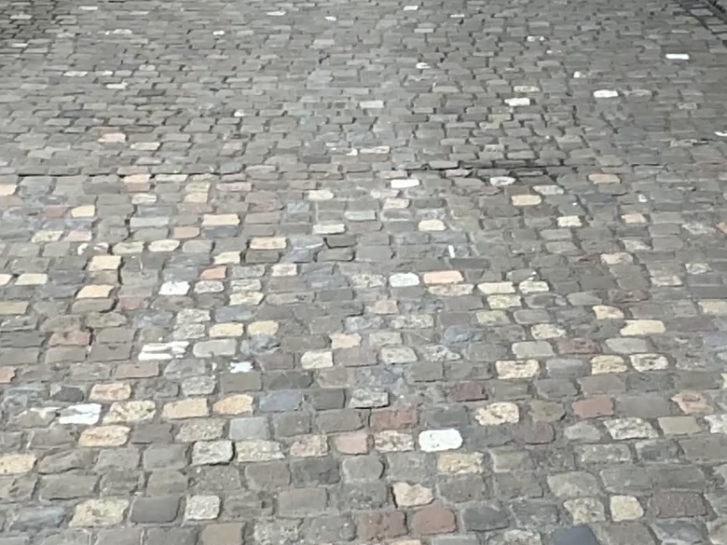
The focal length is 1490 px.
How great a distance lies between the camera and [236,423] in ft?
10.4

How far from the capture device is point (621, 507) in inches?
109

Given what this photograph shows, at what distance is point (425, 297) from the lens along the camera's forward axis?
3.74 meters

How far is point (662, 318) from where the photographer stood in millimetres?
3579

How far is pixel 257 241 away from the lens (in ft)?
13.5

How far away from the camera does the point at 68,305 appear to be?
3.76 metres

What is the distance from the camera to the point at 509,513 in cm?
277

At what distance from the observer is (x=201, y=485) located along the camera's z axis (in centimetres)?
292

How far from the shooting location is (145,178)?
464 centimetres
